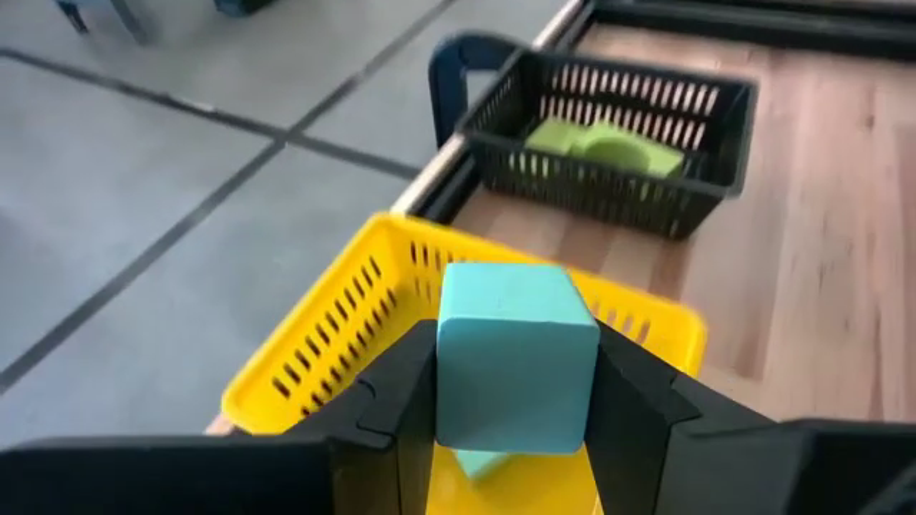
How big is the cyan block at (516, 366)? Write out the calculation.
Real size: about 4.1 cm
Endpoints: (514, 451), (520, 265)
Size in pixels = sqrt((520 - 514)^2 + (451 - 265)^2) = 186 px
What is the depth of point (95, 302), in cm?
140.9
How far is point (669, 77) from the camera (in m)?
0.303
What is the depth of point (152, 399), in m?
1.169
